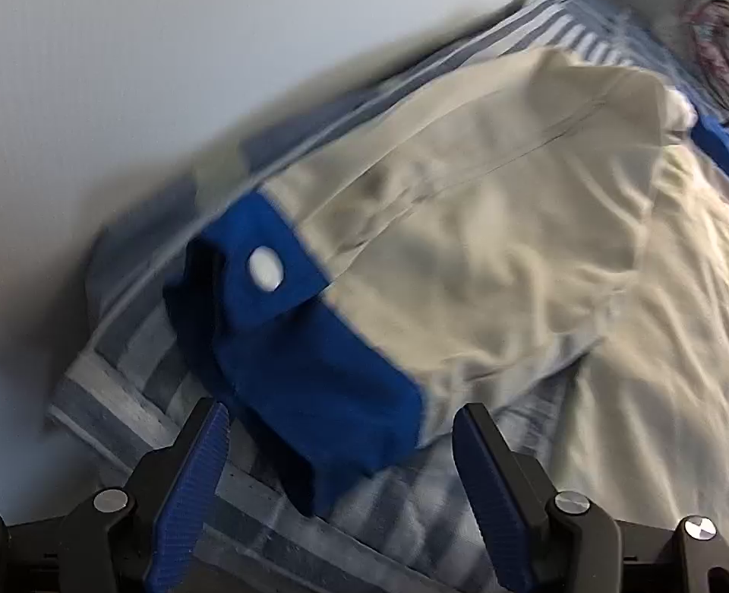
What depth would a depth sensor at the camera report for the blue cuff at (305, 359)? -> roughly 174 millimeters
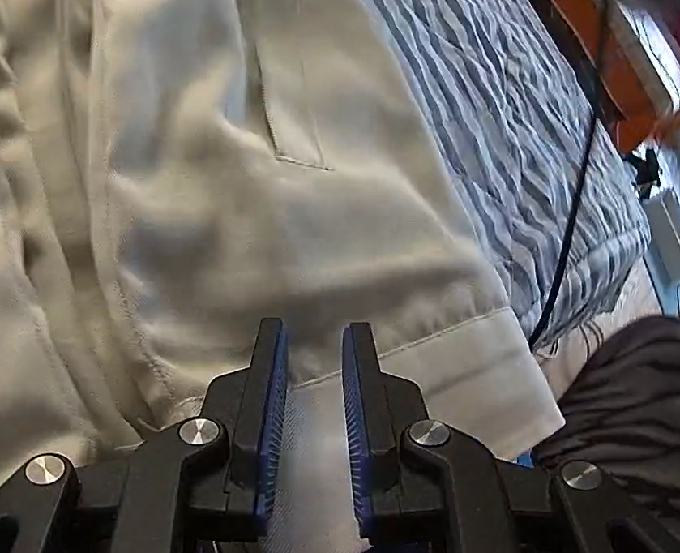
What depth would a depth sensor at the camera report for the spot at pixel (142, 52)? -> roughly 126 millimeters
